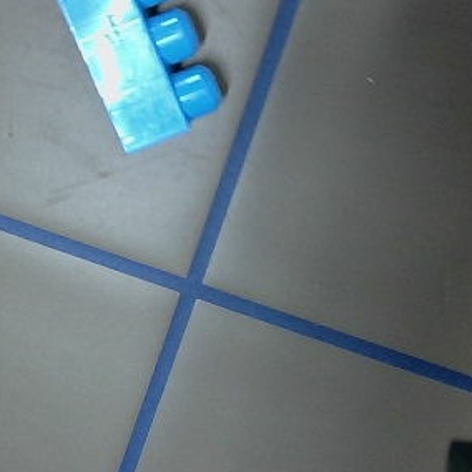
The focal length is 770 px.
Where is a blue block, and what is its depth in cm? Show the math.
Pixel: (135, 49)
Edges: (90, 71), (193, 25)
Span in the image = sqrt((193 - 90)**2 + (71 - 25)**2) = 113 px
Actual span ~ 5.8 cm
Depth = focal length * actual span / span in the image = 770 * 5.8 / 113 = 39.5 cm
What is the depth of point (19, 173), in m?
0.454
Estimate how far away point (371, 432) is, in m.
0.475
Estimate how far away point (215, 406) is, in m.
0.482
